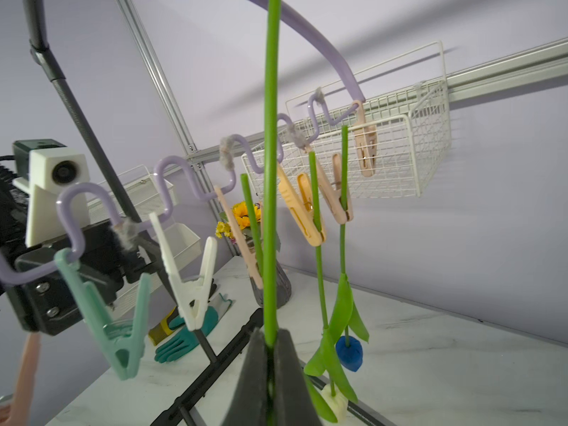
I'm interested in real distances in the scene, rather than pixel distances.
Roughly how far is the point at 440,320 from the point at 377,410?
199 millimetres

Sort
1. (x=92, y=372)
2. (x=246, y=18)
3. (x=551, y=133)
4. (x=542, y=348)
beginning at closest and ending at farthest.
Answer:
(x=551, y=133) < (x=542, y=348) < (x=246, y=18) < (x=92, y=372)

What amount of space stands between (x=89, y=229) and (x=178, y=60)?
62.0cm

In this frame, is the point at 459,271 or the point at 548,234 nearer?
the point at 548,234

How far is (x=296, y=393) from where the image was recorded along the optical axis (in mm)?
65

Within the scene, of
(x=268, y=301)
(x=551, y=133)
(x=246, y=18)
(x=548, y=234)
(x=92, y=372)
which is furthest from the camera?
(x=92, y=372)

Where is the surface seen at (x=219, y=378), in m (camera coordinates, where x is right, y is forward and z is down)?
(-0.141, 0.515, 0.334)

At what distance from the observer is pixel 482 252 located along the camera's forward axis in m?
0.417

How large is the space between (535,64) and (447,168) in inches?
5.74

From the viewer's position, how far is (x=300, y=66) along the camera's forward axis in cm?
44.3

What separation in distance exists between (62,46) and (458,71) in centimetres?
87.0

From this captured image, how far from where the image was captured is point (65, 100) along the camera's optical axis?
30.6 cm

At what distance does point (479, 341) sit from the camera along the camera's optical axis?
0.427 metres

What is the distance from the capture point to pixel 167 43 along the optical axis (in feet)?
2.140

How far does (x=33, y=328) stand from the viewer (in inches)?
7.26

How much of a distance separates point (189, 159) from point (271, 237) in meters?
0.826

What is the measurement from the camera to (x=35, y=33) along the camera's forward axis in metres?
0.257

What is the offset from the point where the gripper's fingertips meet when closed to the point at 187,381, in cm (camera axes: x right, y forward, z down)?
(-21.2, 43.6, 30.5)

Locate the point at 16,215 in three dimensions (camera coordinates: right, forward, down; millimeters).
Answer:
(-267, 220, 3)

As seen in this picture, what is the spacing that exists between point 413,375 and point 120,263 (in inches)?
18.30

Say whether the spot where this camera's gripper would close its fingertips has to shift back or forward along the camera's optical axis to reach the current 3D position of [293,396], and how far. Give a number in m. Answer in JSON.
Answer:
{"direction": "back", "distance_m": 0.032}

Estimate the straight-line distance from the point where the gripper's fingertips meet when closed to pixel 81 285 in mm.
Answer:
107

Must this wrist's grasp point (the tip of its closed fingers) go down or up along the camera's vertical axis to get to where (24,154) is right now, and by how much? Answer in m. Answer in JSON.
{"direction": "up", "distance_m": 0.092}

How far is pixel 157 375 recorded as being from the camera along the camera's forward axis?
0.570 m

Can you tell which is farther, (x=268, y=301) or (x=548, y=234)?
(x=548, y=234)

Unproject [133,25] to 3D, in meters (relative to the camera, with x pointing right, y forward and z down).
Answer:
(-0.453, 0.676, -0.524)

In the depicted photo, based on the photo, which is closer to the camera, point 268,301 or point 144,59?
point 268,301
